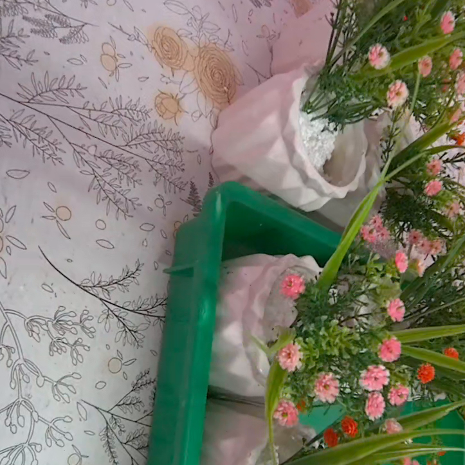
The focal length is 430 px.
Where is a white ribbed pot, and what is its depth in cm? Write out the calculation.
Location: (260, 156)
Edges: (241, 95), (334, 198)
Apparent size = √((334 - 241)² + (198 - 95)²) = 139 px
Actual size ≈ 9.3 cm
Distance from the camera = focal length × actual size / apparent size = 430 × 9.3 / 139 = 28.8 cm
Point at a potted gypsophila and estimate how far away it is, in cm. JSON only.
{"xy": [418, 46], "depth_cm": 21.4}
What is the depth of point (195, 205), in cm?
31.0
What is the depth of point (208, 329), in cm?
23.7
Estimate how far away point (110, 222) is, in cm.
26.7
